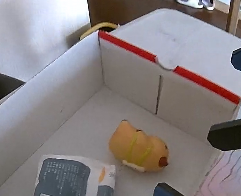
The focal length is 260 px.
1. From the camera, how far is point [124, 173]?
~32.6 cm.
2. From the camera, how far is the white cardboard box at [14, 115]?
~28.0 cm.
3. From the camera, how far is point [210, 113]?
~31.4 cm.
